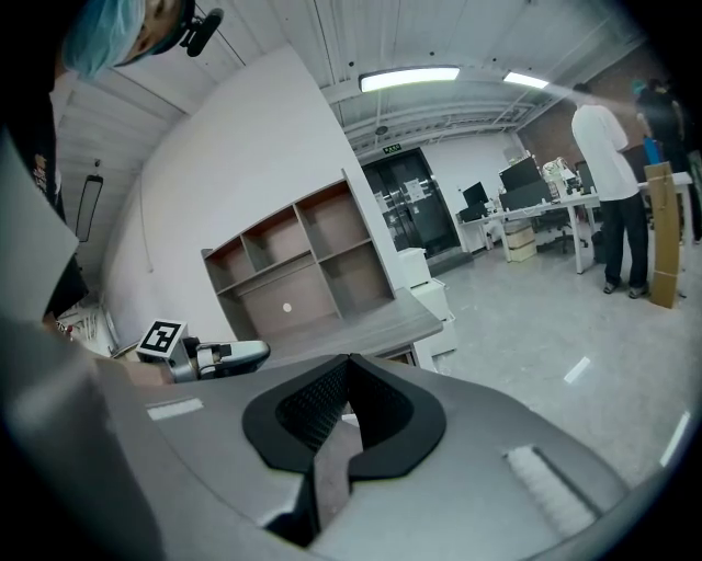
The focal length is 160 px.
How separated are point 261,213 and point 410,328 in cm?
89.1

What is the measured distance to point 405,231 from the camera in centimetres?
330.8

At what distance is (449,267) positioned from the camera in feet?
9.595

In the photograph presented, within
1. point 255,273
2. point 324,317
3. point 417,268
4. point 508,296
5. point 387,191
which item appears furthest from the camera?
point 387,191

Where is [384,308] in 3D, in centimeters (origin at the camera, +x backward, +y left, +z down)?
(-64.3, -12.3, 12.8)

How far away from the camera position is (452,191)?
2.961 meters

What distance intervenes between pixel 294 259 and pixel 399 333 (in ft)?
1.910

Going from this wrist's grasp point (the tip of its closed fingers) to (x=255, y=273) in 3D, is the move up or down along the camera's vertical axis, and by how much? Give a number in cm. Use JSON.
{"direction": "up", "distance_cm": 6.6}

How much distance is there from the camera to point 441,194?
9.909 feet

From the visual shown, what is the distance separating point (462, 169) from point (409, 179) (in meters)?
1.221

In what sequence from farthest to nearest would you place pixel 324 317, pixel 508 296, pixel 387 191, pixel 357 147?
pixel 387 191 > pixel 357 147 > pixel 508 296 > pixel 324 317

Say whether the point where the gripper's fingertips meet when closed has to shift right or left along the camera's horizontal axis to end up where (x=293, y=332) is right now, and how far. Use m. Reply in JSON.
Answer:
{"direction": "left", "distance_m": 0.289}

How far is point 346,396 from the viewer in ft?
0.319

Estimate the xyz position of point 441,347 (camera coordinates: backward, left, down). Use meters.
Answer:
(-1.070, -0.639, 0.521)

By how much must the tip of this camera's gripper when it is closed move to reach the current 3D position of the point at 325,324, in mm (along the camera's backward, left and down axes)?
(-609, 117, 163)

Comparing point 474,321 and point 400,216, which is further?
point 400,216

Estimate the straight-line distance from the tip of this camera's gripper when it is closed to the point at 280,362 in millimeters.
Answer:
535

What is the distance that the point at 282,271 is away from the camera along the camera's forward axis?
82.8 centimetres

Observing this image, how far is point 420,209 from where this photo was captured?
3.197 meters

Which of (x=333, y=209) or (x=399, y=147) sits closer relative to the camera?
(x=333, y=209)

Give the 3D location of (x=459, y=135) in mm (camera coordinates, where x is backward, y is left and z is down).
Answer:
(-2634, -2332, -3112)

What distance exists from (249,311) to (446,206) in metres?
3.729

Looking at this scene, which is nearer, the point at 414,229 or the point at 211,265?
the point at 211,265

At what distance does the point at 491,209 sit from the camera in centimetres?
203.0

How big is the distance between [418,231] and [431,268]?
842 mm

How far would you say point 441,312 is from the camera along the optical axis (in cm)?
107.2

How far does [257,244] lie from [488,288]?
226.7 centimetres
